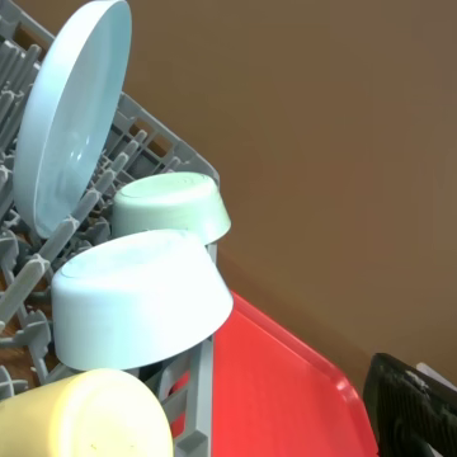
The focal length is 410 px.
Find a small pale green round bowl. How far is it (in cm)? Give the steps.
Position in the image: (172, 201)
Edge pixels: (114, 201), (226, 210)
Size in the image = sqrt((226 - 114)**2 + (210 - 201)**2) = 112 px
Physical size ~ 10.3 cm
Distance = focal length * physical size / size in the image = 410 * 10.3 / 112 = 37.7 cm
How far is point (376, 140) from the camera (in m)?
0.559
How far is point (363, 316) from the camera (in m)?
0.688
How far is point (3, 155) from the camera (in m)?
0.399
